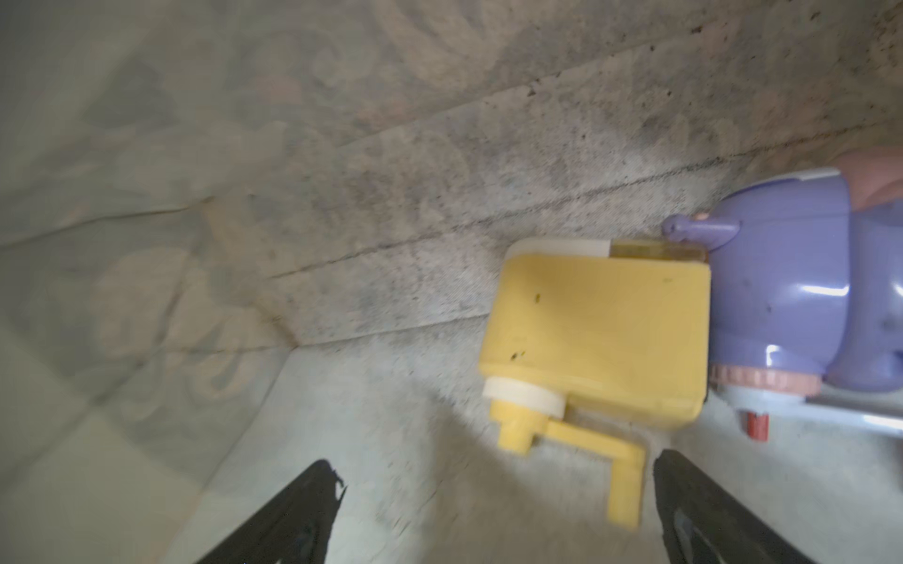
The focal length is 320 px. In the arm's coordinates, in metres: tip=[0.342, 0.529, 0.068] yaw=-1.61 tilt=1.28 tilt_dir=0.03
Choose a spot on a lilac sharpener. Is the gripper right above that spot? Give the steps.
Lilac sharpener: pixel (791, 293)
Spot straight below the gripper: (497, 512)
Gap right in the image ≈ 0.114 m
Gap up in the image ≈ 0.047 m
Image right, in the arm's axes = (cos(yaw), sin(yaw)) = (cos(-1.61), sin(-1.61)) = (-0.039, -0.999)
Image up, in the arm's axes = (-sin(yaw), cos(yaw)) = (0.999, -0.039)
Move = gap right × image right + gap up × image up = 0.114 × (-0.039, -0.999) + 0.047 × (0.999, -0.039) = (0.043, -0.116) m
Target = tip + move = (0.342, 0.529) + (0.043, -0.116) = (0.385, 0.413) m
Distance to move = √(0.043² + (-0.116)²) = 0.124 m
Lined up (within 0.02 m)? 0.124 ≥ 0.02, so no
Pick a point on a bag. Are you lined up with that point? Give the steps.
Bag: pixel (392, 170)
Spot straight below the gripper: (497, 512)
Gap right in the image ≈ -0.042 m
Gap up in the image ≈ 0.150 m
Image right, in the arm's axes = (cos(yaw), sin(yaw)) = (cos(-1.61), sin(-1.61)) = (-0.039, -0.999)
Image up, in the arm's axes = (-sin(yaw), cos(yaw)) = (0.999, -0.039)
Move = gap right × image right + gap up × image up = -0.042 × (-0.039, -0.999) + 0.150 × (0.999, -0.039) = (0.151, 0.036) m
Target = tip + move = (0.342, 0.529) + (0.151, 0.036) = (0.493, 0.565) m
Distance to move = √(0.151² + 0.036²) = 0.155 m
Lined up (within 0.02 m)? 0.155 ≥ 0.02, so no
